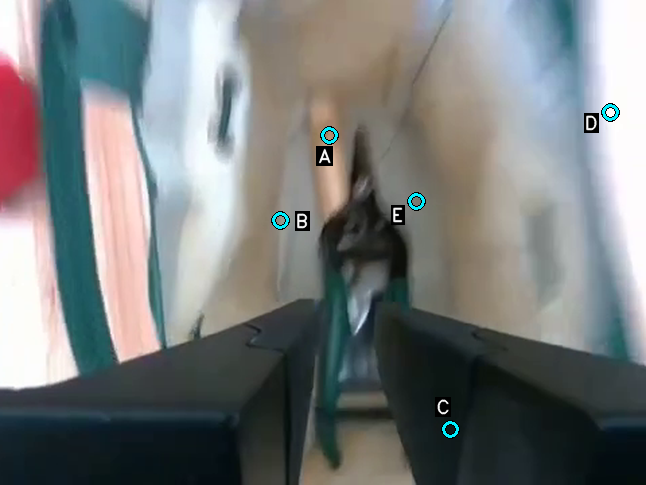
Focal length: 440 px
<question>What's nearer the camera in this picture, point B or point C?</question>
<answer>point C</answer>
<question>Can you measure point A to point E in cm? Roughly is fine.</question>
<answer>approximately 6 centimetres</answer>
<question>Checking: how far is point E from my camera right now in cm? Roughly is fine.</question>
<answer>approximately 23 centimetres</answer>
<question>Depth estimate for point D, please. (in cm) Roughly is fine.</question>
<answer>approximately 23 centimetres</answer>
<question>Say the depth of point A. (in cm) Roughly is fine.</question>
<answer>approximately 24 centimetres</answer>
